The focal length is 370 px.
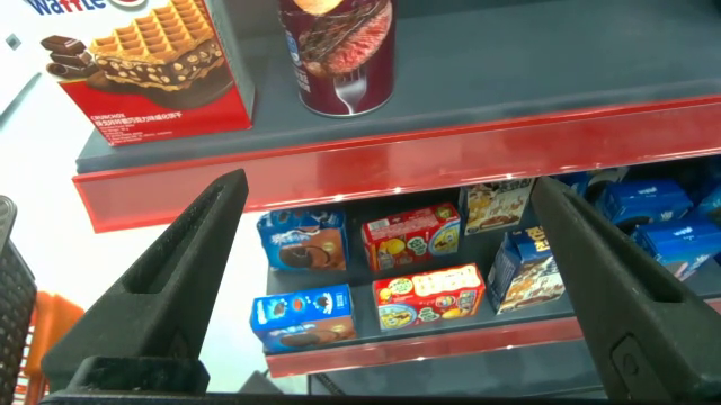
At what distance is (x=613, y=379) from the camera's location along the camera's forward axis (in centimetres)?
8.6

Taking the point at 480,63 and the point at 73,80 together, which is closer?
the point at 73,80

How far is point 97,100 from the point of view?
0.199 metres

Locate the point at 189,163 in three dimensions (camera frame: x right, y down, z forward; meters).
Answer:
(-0.101, -0.026, 0.218)

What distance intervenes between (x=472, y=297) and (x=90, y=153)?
0.431 meters

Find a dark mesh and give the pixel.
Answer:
(9,294)

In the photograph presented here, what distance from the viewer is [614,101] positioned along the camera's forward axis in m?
0.230

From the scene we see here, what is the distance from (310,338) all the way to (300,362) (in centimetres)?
5.7

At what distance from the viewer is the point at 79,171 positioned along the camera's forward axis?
0.726 ft

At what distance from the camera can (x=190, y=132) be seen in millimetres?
221

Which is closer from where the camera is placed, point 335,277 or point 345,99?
point 345,99

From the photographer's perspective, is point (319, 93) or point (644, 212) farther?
point (644, 212)

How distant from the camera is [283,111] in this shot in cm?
23.6

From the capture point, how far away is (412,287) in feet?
1.546

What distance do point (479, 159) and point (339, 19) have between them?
11.8cm

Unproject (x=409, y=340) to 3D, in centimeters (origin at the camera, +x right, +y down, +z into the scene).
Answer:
(6.8, 18.2, 50.2)

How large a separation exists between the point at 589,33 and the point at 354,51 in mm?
201

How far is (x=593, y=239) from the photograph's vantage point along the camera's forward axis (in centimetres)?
9.5
